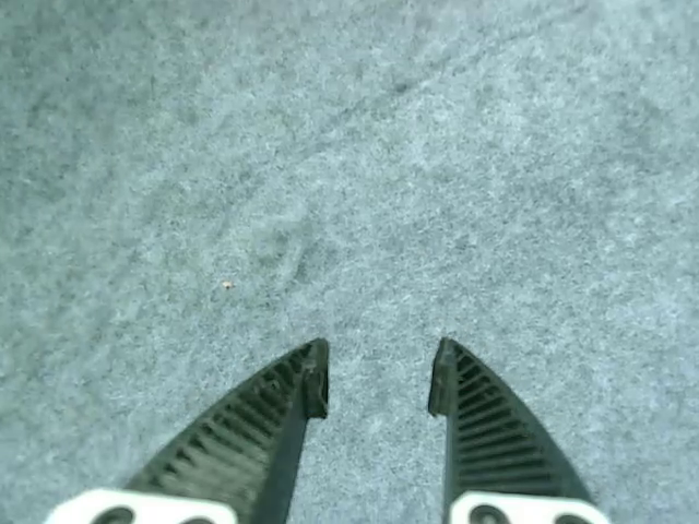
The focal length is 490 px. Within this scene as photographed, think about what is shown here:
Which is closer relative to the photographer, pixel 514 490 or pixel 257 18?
pixel 514 490

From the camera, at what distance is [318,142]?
191 millimetres

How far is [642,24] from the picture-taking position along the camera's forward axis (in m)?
0.18

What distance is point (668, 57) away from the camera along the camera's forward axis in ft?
0.59

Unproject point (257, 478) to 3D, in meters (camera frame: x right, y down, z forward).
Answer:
(-0.017, 0.036, 0.082)

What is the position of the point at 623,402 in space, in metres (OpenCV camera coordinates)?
(0.093, 0.050, 0.176)

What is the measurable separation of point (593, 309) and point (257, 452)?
0.14 m

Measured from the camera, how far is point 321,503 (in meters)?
0.18

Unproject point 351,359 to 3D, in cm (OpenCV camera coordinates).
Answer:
(-0.4, 3.6, 18.3)

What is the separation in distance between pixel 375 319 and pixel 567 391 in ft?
0.24

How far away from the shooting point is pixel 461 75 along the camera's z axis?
18.8cm

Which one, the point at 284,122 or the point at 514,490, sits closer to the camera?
the point at 514,490

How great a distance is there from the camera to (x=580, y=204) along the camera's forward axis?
7.09 inches

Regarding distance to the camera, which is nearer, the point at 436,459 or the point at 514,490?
the point at 514,490

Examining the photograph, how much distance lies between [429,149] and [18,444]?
0.646ft

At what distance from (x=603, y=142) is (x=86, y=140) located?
0.20 m

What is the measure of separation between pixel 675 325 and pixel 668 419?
3.3cm

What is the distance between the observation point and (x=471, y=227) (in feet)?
0.60

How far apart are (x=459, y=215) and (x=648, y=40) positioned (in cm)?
9.5

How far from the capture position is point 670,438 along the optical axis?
0.570 feet

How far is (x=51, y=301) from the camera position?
0.20 meters
